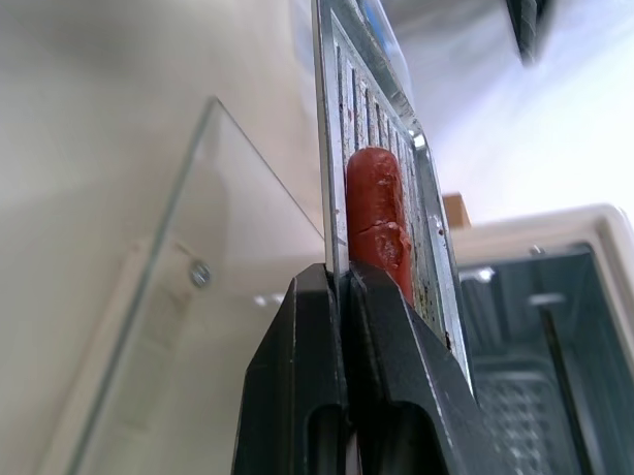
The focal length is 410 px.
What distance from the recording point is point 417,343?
0.212 feet

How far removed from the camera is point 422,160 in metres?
0.24

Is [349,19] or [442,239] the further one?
[442,239]

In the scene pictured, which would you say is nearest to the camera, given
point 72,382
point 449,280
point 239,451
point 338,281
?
point 239,451

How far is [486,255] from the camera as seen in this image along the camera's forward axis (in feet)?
0.82

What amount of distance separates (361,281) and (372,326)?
1.2cm

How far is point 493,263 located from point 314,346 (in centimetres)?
21.7

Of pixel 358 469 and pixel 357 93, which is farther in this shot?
pixel 357 93

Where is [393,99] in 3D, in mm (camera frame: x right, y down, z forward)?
(39, -70, 207)

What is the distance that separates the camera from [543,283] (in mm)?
249

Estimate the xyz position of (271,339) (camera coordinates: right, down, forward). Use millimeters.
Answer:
(-8, 18, 70)

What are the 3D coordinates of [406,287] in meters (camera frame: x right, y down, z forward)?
(0.025, 0.014, 0.115)

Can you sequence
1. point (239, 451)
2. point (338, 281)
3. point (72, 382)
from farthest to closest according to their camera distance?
point (72, 382), point (338, 281), point (239, 451)

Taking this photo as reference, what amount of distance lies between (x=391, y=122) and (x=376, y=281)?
14.5 cm

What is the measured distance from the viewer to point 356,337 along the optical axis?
0.07 meters

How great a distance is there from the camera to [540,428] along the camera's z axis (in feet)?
0.97

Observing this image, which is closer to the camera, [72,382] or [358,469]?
[358,469]

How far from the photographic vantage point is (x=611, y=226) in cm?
21.5

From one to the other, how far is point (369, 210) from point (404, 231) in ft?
0.04

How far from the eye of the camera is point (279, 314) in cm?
7.5

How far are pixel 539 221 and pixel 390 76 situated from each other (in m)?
0.12

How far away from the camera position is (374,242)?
0.11 m

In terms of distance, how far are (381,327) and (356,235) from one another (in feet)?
0.15
